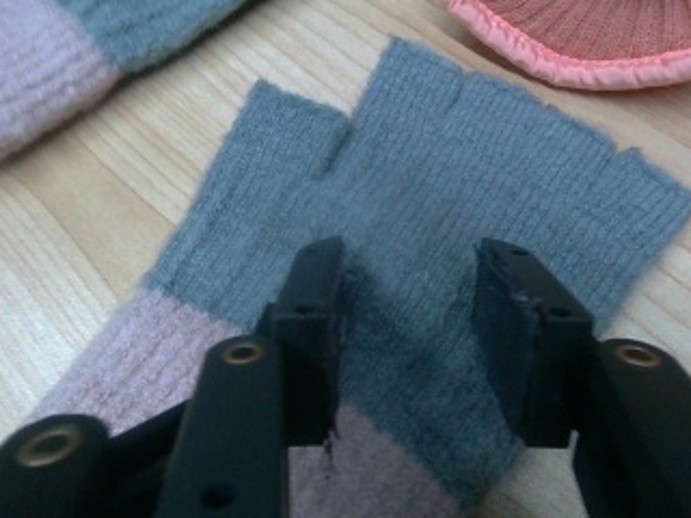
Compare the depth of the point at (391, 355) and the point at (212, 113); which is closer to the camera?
point at (391, 355)
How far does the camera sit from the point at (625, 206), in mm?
104
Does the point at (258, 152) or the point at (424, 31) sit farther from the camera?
point at (424, 31)
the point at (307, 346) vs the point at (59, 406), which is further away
point at (59, 406)
